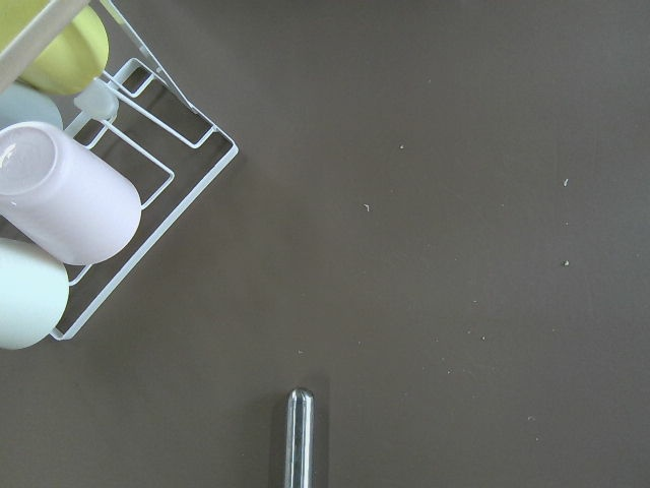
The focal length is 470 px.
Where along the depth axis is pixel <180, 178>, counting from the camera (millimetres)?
428 mm
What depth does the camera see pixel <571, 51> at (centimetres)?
43.3 cm
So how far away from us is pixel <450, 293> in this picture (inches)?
16.0 in
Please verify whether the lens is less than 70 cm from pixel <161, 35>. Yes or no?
Yes
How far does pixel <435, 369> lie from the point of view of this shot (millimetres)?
398 mm
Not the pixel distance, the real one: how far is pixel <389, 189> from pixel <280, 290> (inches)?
5.2 in
